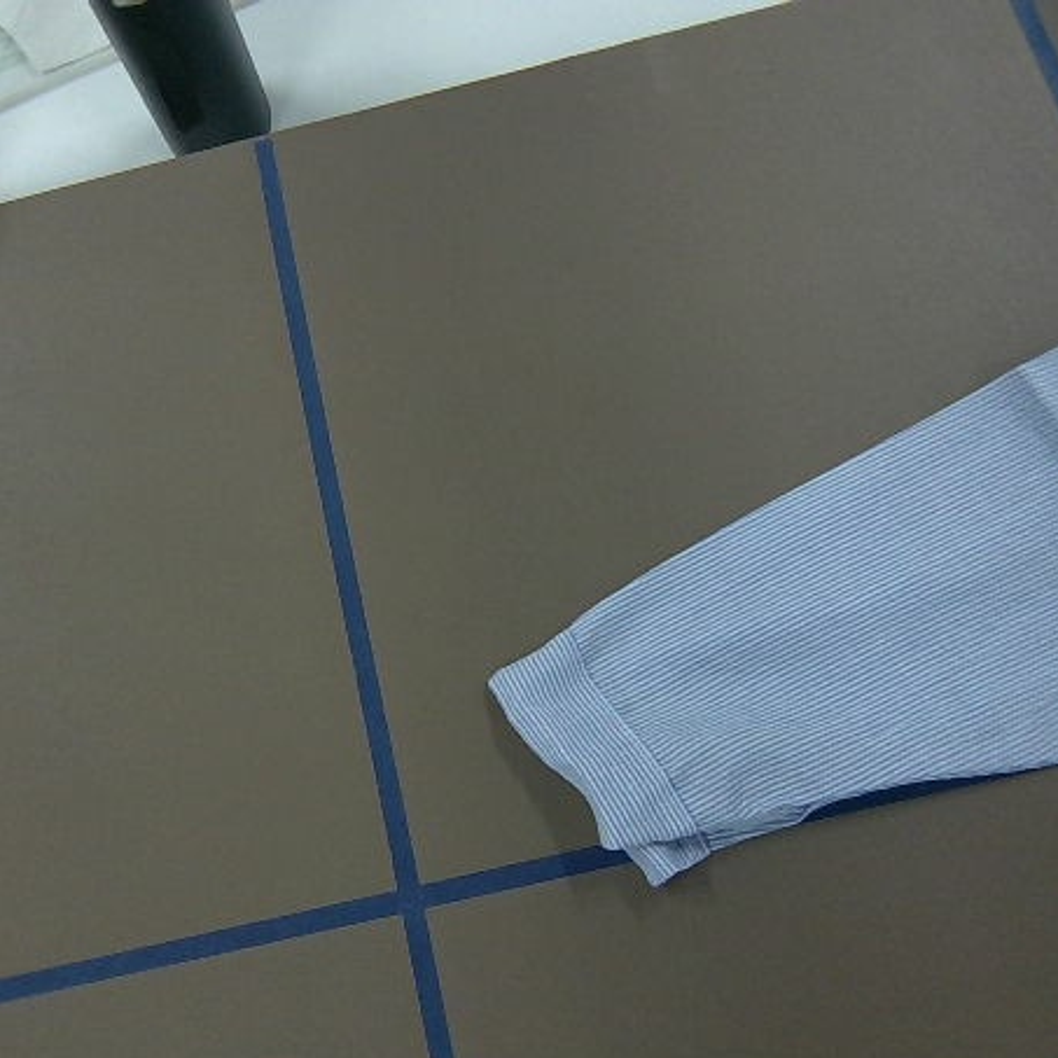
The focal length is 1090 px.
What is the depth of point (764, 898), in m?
0.460
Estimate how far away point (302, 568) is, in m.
0.518
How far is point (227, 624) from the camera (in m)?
0.514
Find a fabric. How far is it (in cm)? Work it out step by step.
Position in the image: (963, 606)
Endpoints: (833, 469), (998, 772)
Size in the image = sqrt((998 - 833)^2 + (772 - 469)^2) = 345 px
Physical size ≈ 14.9 cm
Distance = focal length * physical size / size in the image = 1090 * 14.9 / 345 = 47.1 cm
